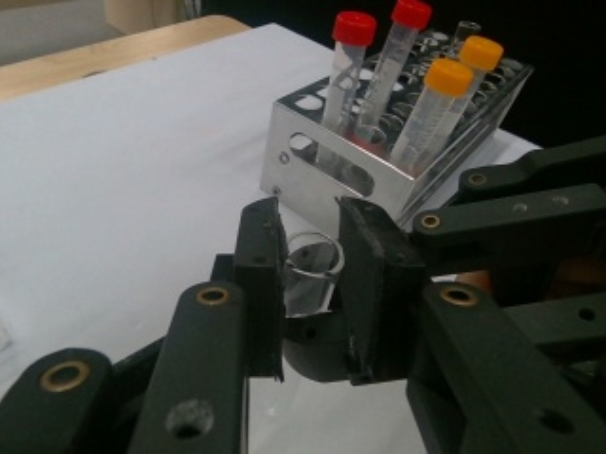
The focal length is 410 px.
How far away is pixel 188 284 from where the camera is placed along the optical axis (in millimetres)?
240

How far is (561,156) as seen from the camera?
0.418 ft

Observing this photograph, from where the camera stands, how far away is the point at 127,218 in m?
0.27

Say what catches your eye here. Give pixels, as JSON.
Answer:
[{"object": "clear uncapped tube", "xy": [307, 277]}]

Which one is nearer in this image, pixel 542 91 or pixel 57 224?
pixel 57 224

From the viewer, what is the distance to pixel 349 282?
0.10 m

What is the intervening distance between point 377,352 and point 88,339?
0.18 meters

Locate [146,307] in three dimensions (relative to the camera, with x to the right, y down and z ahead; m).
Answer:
(-0.088, 0.045, 0.224)

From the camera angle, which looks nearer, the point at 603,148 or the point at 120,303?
the point at 603,148

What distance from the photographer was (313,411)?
204mm

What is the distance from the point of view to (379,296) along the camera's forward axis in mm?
80

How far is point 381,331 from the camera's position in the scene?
0.08 metres

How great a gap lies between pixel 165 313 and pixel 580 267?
0.19 metres

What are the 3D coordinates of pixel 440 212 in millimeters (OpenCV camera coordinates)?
(39, -4, 120)

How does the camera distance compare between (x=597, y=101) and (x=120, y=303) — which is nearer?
(x=120, y=303)

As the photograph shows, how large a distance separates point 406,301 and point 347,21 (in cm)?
17.9

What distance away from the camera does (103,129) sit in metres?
0.33

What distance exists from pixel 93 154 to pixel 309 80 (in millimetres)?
248
